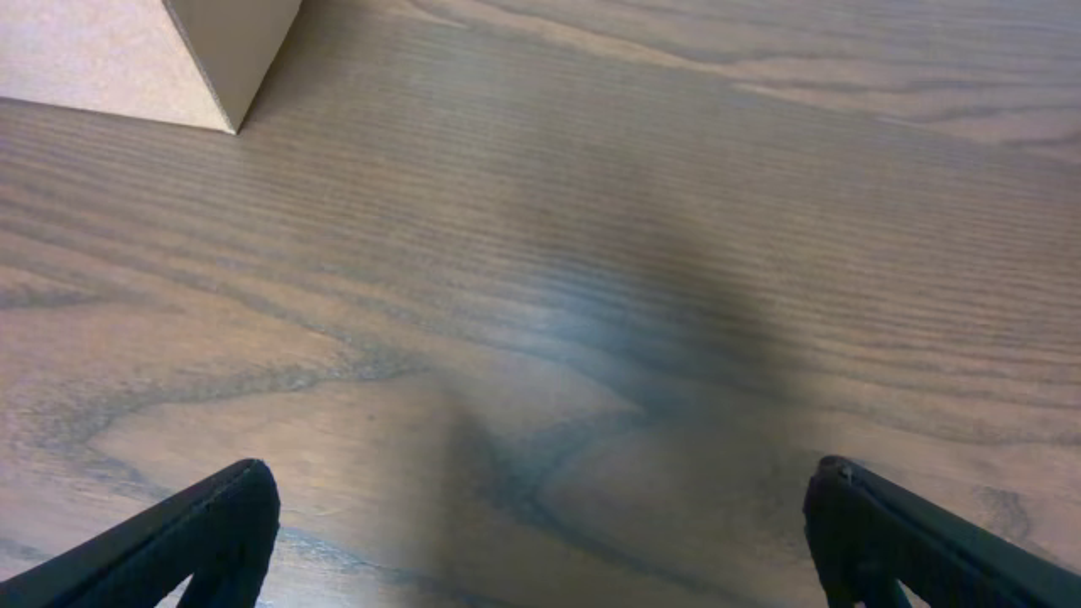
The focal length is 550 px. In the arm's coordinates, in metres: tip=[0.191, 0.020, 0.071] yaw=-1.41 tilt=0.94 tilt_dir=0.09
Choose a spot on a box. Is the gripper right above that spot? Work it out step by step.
Box: at (159, 59)
Going straight down, the gripper lands at: (508, 548)
Error right in the picture ≈ -0.139 m
Error up in the picture ≈ 0.161 m
Picture right, in the arm's axes = (cos(yaw), sin(yaw)) = (cos(-1.41), sin(-1.41)) = (0.160, -0.987)
Picture up, in the arm's axes = (-sin(yaw), cos(yaw)) = (0.987, 0.160)
Move = error right × picture right + error up × picture up = -0.139 × (0.160, -0.987) + 0.161 × (0.987, 0.160) = (0.137, 0.163) m
Goal = tip + move = (0.191, 0.020) + (0.137, 0.163) = (0.328, 0.183) m
Distance to move = √(0.137² + 0.163²) = 0.213 m
Lined up (within 0.02 m)? 0.213 ≥ 0.02, so no
